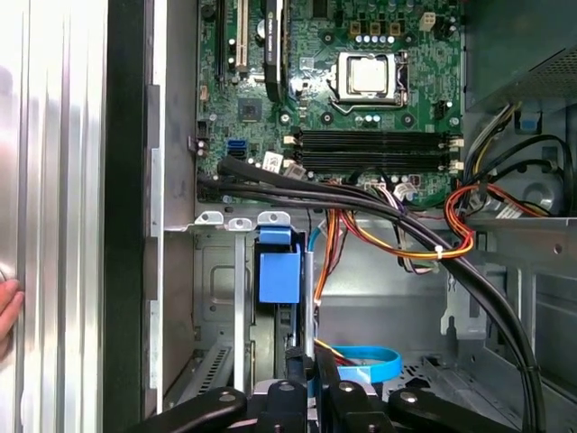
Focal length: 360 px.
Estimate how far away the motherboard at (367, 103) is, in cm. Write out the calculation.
Real span ≈ 24.2 cm
Edge pixels: (198, 103), (460, 103)
Span in the image = 460 − 198 = 262 px
Depth = focal length × real span ÷ span in the image = 360 × 24.2 ÷ 262 = 33.3 cm
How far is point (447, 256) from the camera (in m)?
0.244
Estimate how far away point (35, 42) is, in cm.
34.4
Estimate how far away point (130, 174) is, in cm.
17.1
